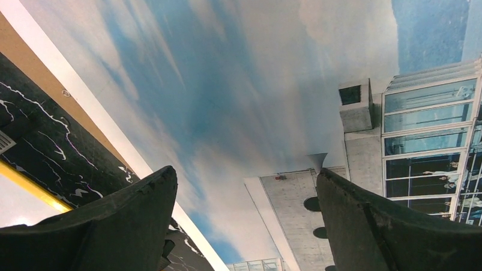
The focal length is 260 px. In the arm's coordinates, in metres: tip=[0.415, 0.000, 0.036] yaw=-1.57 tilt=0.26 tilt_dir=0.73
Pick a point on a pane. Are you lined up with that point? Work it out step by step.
Pane: at (455, 92)
Going straight down, the gripper lands at: (249, 157)
Gap right in the picture ≈ 0.090 m
Gap up in the picture ≈ 0.055 m
Picture right, in the arm's axes = (cos(yaw), sin(yaw)) = (cos(-1.57), sin(-1.57)) = (0.001, -1.000)
Picture up, in the arm's axes = (-sin(yaw), cos(yaw)) = (1.000, 0.001)
Move = gap right · picture right + gap up · picture up = 0.090 · (0.001, -1.000) + 0.055 · (1.000, 0.001) = (0.055, -0.090) m
New position = tip + move = (0.415, 0.000) + (0.055, -0.090) = (0.470, -0.090) m
Distance to move = √(0.055² + (-0.090)²) = 0.105 m
Lined up (within 0.02 m)? 0.105 ≥ 0.02, so no
